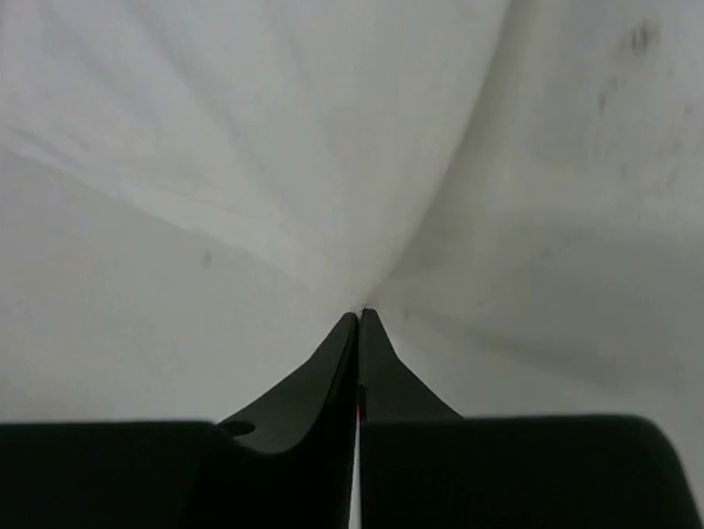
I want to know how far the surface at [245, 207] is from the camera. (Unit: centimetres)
roughly 24.4 centimetres
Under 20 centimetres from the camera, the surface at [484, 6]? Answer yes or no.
yes
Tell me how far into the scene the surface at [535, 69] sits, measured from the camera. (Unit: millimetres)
roughly 165 millimetres
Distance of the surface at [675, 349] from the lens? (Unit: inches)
roughly 6.0 inches
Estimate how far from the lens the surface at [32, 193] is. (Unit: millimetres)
roughly 353 millimetres
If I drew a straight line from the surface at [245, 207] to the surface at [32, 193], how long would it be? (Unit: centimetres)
roughly 19.2 centimetres
